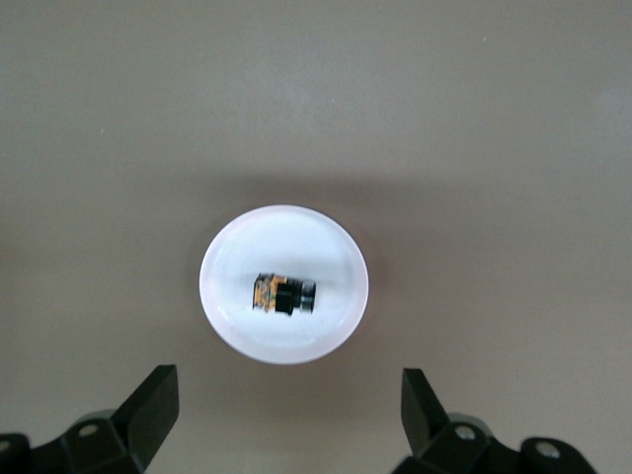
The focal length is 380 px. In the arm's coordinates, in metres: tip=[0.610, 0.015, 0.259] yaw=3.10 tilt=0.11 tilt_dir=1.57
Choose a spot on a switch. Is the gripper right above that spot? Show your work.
Switch: pixel (283, 294)
Going straight down, the gripper lands at: (305, 239)
Gap right in the image ≈ -0.023 m
Gap up in the image ≈ -0.053 m
Image right, in the arm's axes = (cos(yaw), sin(yaw)) = (cos(3.10), sin(3.10)) = (-0.999, 0.042)
Image up, in the arm's axes = (-sin(yaw), cos(yaw)) = (-0.042, -0.999)
Move = gap right × image right + gap up × image up = -0.023 × (-0.999, 0.042) + (-0.053) × (-0.042, -0.999) = (0.025, 0.052) m
New position = tip + move = (0.610, 0.015) + (0.025, 0.052) = (0.635, 0.067) m
Length of the move = √(0.025² + 0.052²) = 0.058 m
Lined up (within 0.02 m)? 0.058 ≥ 0.02, so no
